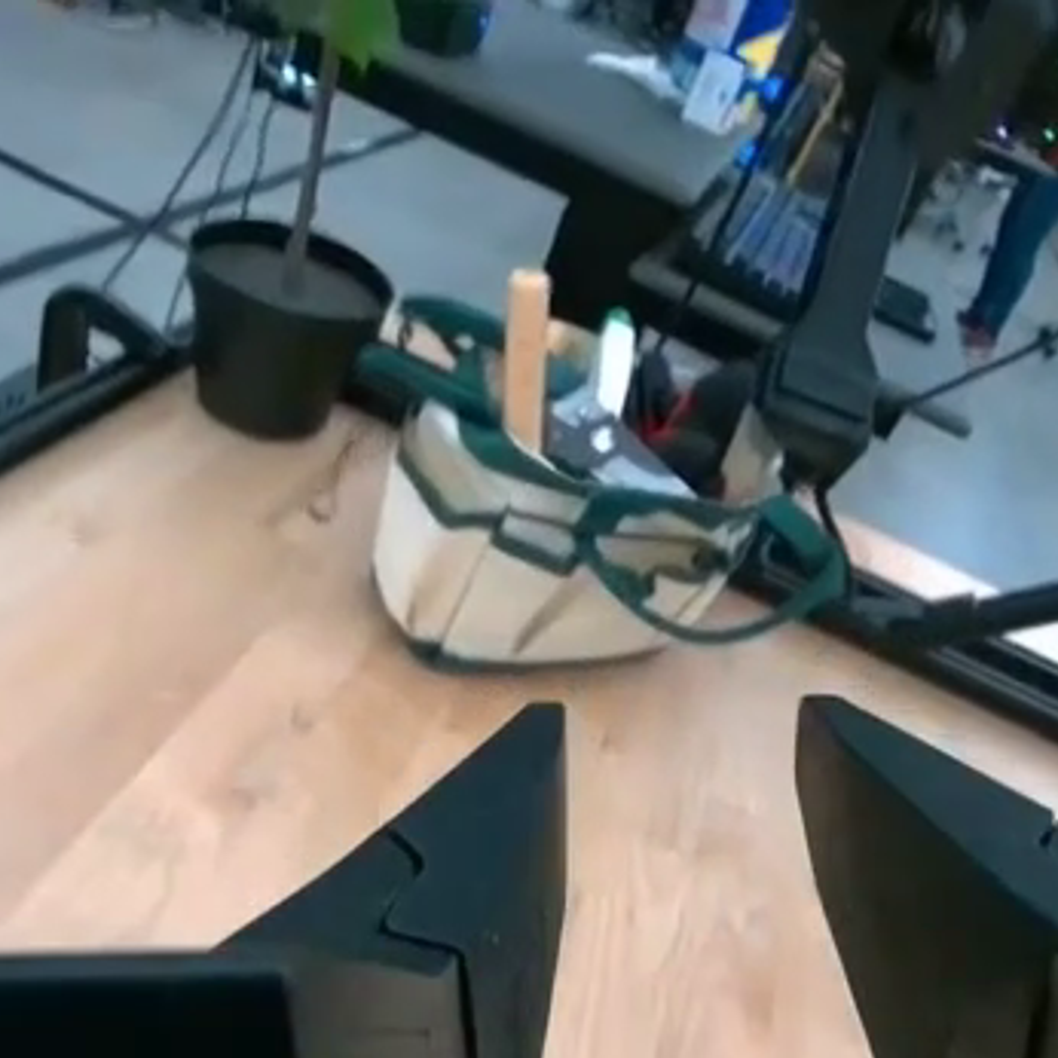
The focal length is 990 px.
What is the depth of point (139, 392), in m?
0.589
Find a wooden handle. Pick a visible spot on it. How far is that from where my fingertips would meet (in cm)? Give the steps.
Where the fingertips would meet: pixel (675, 734), depth ≈ 11.0 cm
Wooden handle: pixel (527, 350), depth ≈ 40.1 cm
Ahead = object depth − fingertip depth = 40.1 − 11.0 = 29.1 cm
Right of the fingertips ≈ -3.3 cm
Down from the fingertips ≈ -10.4 cm
Distance = √(ahead² + right² + down²) = √(29.1² + (-3.3)² + (-10.4)²) = 31.1 cm
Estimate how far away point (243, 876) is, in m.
0.378
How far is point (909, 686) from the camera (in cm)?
65.6
